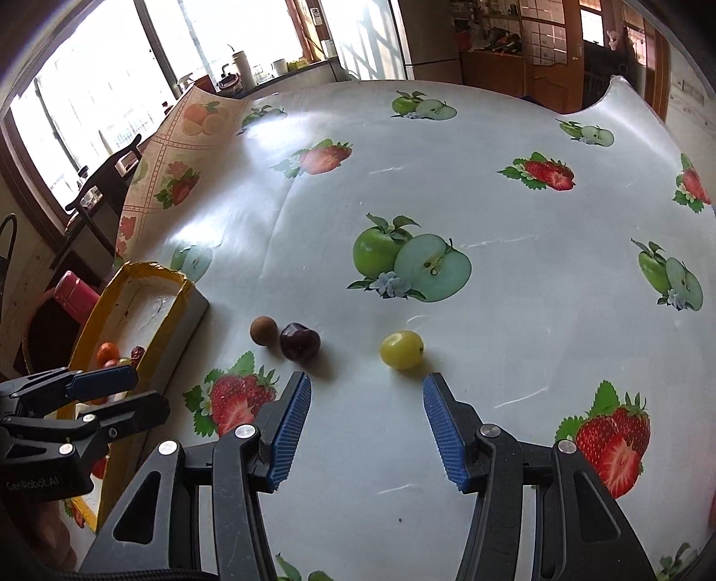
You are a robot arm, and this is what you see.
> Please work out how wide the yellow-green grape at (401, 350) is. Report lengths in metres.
0.027
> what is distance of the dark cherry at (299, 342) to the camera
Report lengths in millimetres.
175
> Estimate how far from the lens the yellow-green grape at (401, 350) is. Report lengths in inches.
6.2
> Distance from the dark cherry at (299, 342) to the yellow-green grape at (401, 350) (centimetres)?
6.6
